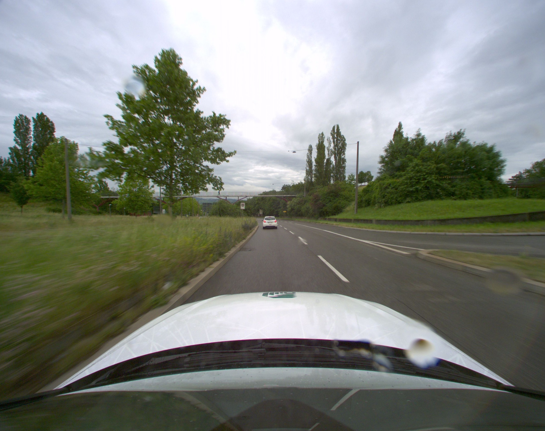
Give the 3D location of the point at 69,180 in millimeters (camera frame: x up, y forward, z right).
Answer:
(4376, 26509, -26889)

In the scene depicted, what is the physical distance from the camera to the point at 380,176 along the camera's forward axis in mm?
28119

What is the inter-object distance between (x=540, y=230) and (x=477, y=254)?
31.7 feet

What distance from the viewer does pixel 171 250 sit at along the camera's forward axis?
4834 millimetres

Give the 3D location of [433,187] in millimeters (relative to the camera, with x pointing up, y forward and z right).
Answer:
(2805, 21783, 16736)

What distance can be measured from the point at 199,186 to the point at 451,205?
20463mm

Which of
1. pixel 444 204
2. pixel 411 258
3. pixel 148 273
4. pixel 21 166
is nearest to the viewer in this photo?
pixel 148 273

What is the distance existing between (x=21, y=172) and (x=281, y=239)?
72686 millimetres

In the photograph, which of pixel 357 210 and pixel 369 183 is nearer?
pixel 357 210

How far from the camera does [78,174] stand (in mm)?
30344

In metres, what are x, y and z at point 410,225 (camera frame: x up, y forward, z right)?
(-0.93, 16.78, 11.08)

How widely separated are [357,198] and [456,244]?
24.3 meters

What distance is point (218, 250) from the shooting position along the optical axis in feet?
22.3

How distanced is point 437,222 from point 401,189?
30.7ft

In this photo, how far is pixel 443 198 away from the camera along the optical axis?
71.3 ft

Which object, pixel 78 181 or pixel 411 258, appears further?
pixel 78 181

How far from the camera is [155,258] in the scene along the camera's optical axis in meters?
4.14

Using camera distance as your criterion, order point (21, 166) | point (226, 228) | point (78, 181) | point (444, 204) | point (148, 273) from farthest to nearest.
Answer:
point (21, 166) → point (78, 181) → point (444, 204) → point (226, 228) → point (148, 273)

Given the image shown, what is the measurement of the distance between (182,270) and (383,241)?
1062cm

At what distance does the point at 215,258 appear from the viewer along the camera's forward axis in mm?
6359

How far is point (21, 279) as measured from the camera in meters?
2.52

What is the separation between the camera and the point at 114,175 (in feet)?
35.0

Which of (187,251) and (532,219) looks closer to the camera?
(187,251)
